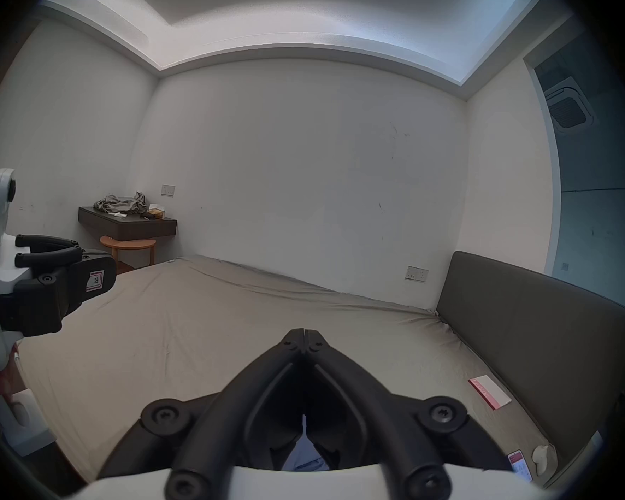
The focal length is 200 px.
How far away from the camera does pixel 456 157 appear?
1.224 metres

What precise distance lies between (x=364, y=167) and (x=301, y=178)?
0.449 metres

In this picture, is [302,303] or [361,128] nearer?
[302,303]

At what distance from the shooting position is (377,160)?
130.3cm

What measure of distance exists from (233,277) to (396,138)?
150.8 cm

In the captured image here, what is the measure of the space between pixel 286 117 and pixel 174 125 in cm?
114.9

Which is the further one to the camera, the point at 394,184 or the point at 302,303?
the point at 394,184

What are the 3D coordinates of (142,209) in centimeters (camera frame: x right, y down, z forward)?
(-153.5, -36.7, 137.0)

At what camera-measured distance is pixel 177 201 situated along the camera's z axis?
1481 mm

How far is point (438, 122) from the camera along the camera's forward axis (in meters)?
1.200

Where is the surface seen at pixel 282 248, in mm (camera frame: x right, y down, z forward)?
(-217, -8, 1444)

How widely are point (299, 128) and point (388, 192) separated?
79.9 cm

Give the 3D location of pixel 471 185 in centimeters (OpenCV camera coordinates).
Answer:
(122.6, -48.3, 118.2)

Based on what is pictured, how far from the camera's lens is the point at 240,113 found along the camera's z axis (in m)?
1.338

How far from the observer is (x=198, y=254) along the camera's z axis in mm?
1520

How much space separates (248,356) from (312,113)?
1.565m

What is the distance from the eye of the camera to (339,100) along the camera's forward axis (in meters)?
1.263

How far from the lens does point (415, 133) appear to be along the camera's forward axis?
1.240 m

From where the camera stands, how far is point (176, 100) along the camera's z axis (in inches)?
53.33

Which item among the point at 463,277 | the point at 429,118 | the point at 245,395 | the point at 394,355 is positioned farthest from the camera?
the point at 429,118

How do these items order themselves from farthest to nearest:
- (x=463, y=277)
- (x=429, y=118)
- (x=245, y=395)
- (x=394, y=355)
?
(x=429, y=118) > (x=463, y=277) > (x=394, y=355) > (x=245, y=395)

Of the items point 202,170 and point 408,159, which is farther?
point 202,170

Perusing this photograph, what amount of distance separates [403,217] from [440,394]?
1.131 metres
